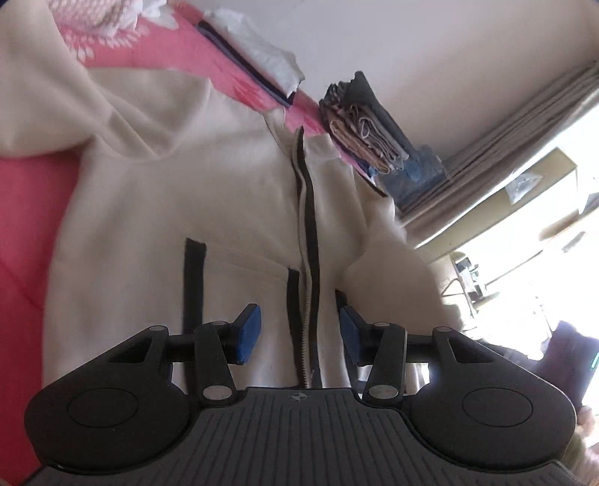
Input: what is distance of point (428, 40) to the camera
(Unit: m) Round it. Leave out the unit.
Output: 1.13
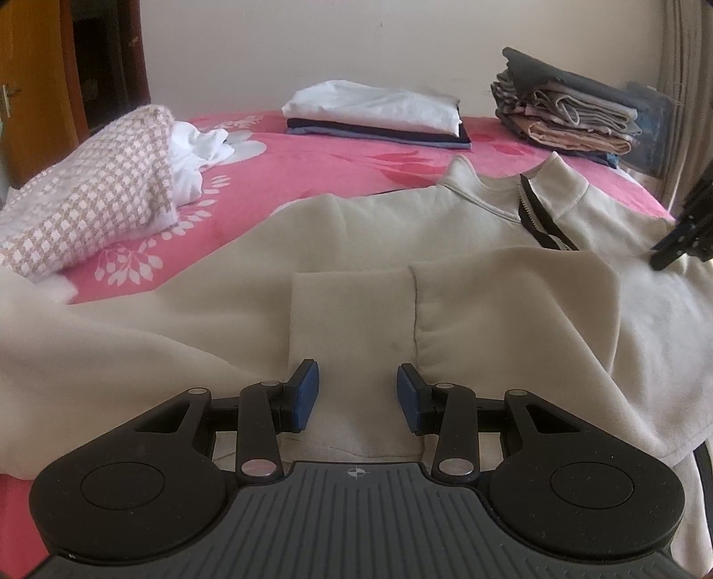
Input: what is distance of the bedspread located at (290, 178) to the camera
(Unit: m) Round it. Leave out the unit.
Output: 0.35
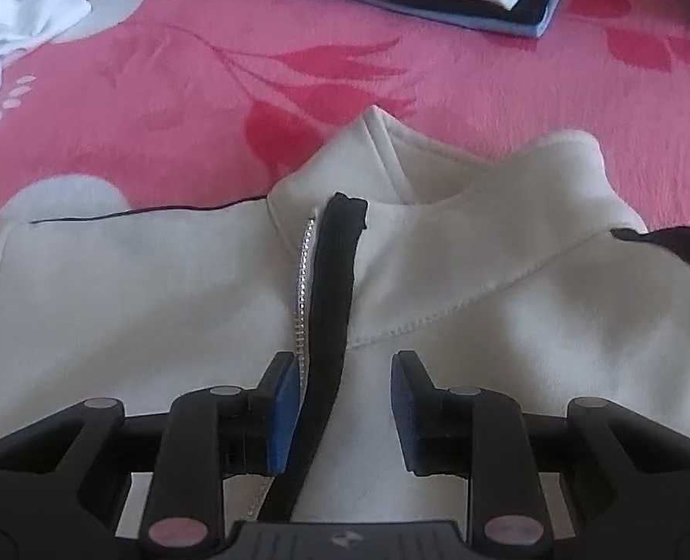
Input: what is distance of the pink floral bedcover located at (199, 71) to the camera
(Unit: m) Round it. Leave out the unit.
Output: 0.34
